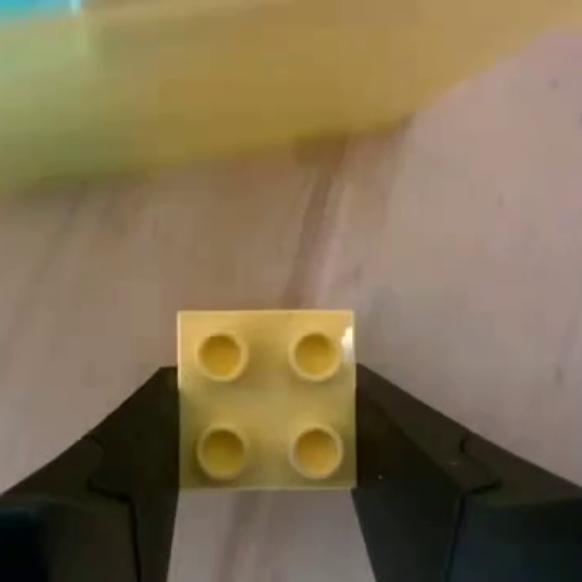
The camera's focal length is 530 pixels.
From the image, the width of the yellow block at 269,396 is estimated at 3.1 centimeters.
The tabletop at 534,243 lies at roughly 11.3 centimeters from the camera.
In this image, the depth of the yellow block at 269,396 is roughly 9.1 centimeters.
